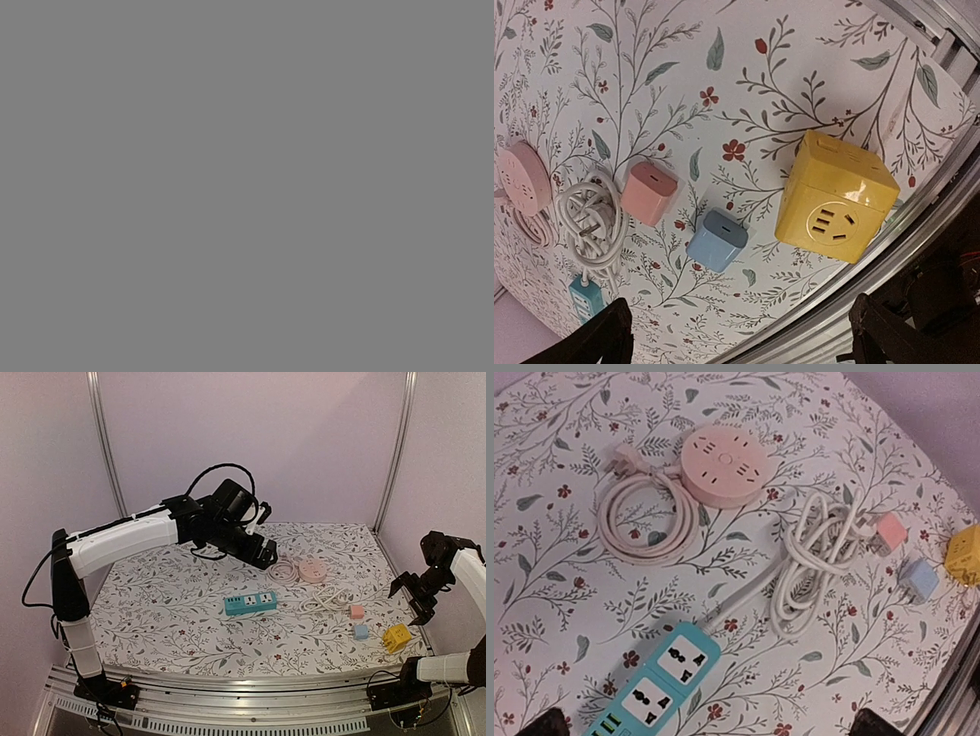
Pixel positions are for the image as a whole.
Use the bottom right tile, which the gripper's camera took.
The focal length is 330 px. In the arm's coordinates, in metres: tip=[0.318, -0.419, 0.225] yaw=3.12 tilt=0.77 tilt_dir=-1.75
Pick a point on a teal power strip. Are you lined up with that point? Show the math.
Teal power strip: at (651, 700)
Spot straight below the gripper: (676, 693)
Gap right in the picture ≈ -0.021 m
Gap up in the picture ≈ -0.006 m
Picture right, in the arm's axes = (cos(yaw), sin(yaw)) = (cos(3.12), sin(3.12)) = (-1.000, 0.022)
Picture up, in the arm's axes = (-sin(yaw), cos(yaw)) = (-0.022, -1.000)
Move = gap right * picture right + gap up * picture up = -0.021 * (-1.000, 0.022) + (-0.006) * (-0.022, -1.000) = (0.021, 0.006) m
New position = tip + move = (0.318, -0.419) + (0.021, 0.006) = (0.339, -0.413) m
Distance to move = sqrt(0.021^2 + 0.006^2) = 0.022 m
Lined up (within 0.02 m)? 0.022 >= 0.02, so no
